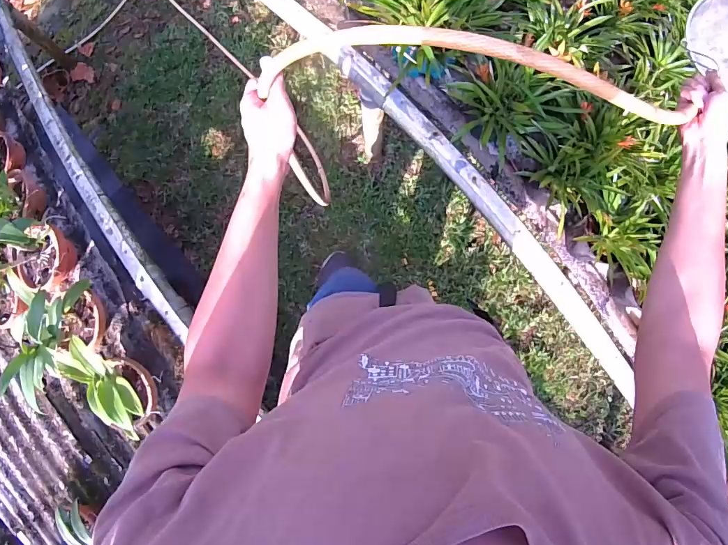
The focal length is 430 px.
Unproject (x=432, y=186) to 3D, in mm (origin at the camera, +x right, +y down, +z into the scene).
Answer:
(246, -308, 1506)

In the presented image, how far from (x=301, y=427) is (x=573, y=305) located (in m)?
0.782

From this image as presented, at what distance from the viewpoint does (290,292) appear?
1456mm

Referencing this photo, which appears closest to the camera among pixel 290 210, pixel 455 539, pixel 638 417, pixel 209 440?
pixel 455 539

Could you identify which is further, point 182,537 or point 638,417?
point 638,417

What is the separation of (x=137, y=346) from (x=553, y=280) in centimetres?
91.0

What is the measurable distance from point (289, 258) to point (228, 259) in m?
1.025

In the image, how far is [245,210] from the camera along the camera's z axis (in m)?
0.440

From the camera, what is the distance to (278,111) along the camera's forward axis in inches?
17.96

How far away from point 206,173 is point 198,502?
1416 mm

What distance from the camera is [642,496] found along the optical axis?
215 mm

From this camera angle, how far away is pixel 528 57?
29.2 centimetres

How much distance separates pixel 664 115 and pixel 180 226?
1.477 m

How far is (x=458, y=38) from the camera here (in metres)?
0.295

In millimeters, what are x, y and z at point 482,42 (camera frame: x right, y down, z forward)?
(93, -181, 293)

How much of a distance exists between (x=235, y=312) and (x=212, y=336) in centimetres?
3.4

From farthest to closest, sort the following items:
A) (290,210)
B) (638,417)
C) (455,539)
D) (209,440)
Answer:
(290,210) → (638,417) → (209,440) → (455,539)

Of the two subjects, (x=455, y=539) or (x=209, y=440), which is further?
(x=209, y=440)

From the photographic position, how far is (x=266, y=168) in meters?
0.446

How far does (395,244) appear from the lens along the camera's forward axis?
1.470 m

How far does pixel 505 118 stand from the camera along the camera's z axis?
69.1 centimetres

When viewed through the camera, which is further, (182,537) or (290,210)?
(290,210)

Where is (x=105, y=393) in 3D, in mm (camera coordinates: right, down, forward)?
(-409, 193, 573)
